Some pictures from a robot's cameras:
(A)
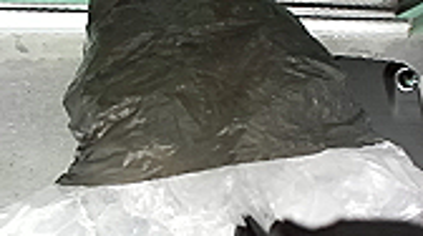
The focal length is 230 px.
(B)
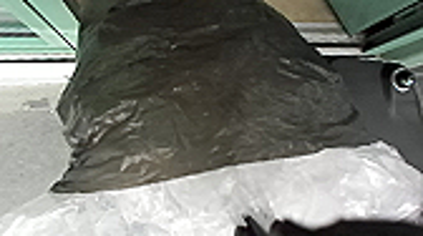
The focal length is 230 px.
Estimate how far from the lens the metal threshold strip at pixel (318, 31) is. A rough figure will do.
0.85 m
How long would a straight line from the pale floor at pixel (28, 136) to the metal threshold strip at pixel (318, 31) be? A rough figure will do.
1.01 m
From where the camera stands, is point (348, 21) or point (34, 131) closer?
point (34, 131)
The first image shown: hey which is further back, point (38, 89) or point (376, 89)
point (38, 89)
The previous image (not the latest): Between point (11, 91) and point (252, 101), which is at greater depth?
point (11, 91)
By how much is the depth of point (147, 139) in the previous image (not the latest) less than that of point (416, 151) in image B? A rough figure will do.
0.41 m
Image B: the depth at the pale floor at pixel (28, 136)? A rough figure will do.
0.65 m
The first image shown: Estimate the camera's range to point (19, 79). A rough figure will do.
0.63 m
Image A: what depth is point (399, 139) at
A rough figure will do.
0.52 m
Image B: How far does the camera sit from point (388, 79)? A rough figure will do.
0.53 m
